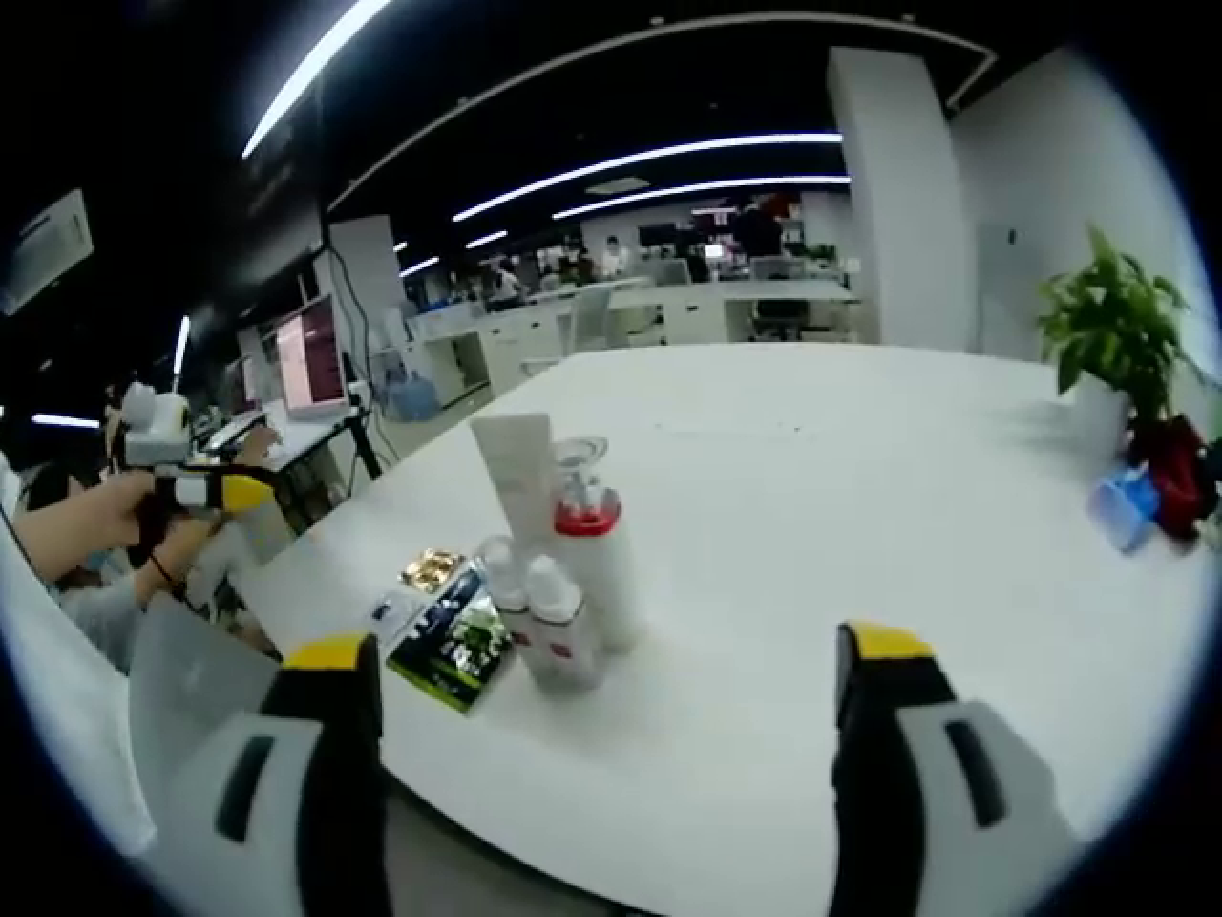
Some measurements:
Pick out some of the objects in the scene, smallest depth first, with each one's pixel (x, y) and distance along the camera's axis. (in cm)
small white bottle: [571, 639], 22.8 cm
small white bottle: [589, 526], 23.3 cm
small white bottle: [505, 589], 23.4 cm
white squeeze tube: [516, 449], 25.1 cm
black green packet: [453, 650], 30.1 cm
gold foil packet: [428, 572], 41.1 cm
computer monitor: [310, 367], 66.8 cm
office chair: [590, 325], 209.0 cm
office chair: [785, 319], 295.8 cm
office chair: [776, 266], 303.7 cm
blue water jug: [415, 398], 339.5 cm
office chair: [665, 272], 379.1 cm
computer monitor: [663, 234], 465.3 cm

